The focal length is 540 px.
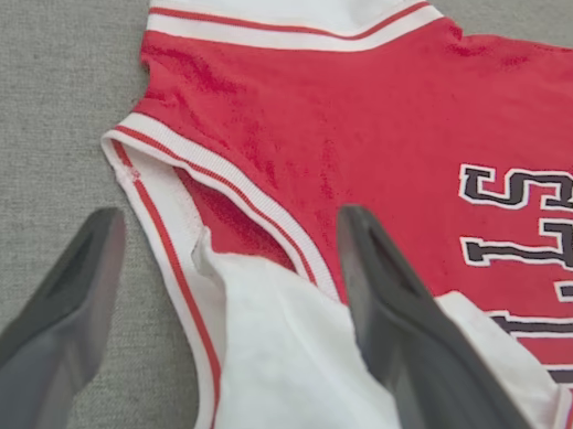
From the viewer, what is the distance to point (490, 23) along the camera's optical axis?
0.360 meters

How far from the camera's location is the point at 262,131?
232mm

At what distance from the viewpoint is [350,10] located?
0.298 m

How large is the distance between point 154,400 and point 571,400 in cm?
14.4

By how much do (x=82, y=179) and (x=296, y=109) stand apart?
0.102 meters

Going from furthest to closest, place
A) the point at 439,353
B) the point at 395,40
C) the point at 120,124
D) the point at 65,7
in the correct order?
the point at 395,40, the point at 65,7, the point at 120,124, the point at 439,353

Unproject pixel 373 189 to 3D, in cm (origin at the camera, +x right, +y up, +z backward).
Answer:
(3.7, 1.1, -23.8)

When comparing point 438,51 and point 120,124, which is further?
point 438,51

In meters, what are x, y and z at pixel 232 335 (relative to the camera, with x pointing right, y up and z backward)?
(-0.016, -0.036, -0.160)

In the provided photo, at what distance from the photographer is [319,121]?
0.248 meters

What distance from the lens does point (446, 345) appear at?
0.250 ft

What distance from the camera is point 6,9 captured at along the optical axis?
0.226 meters

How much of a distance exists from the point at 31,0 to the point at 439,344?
0.794 feet

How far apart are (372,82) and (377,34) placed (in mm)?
33

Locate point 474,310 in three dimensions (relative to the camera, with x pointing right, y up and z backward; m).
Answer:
(0.069, -0.035, -0.213)

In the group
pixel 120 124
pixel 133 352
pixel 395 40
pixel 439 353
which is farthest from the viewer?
pixel 395 40

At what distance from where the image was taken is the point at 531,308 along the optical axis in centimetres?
23.8

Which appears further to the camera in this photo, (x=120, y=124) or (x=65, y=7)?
(x=65, y=7)

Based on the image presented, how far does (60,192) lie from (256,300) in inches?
3.34

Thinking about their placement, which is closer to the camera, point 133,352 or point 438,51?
point 133,352

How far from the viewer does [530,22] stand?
14.93 inches

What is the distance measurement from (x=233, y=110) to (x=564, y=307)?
0.163 meters

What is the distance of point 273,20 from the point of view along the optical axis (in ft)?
0.877
